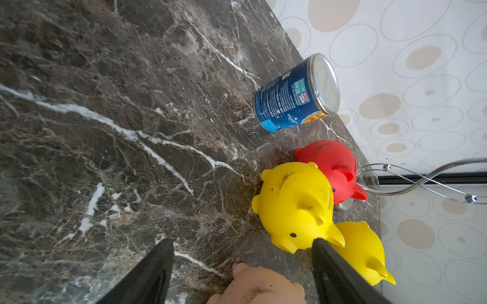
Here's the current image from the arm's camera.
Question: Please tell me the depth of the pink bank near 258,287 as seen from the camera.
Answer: Roughly 17.7 centimeters from the viewpoint.

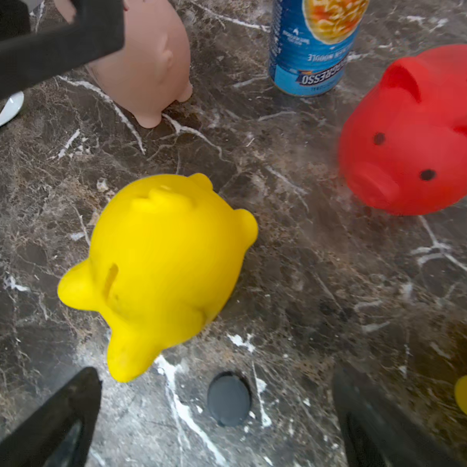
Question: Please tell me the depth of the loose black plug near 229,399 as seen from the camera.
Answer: Roughly 20.4 centimeters from the viewpoint.

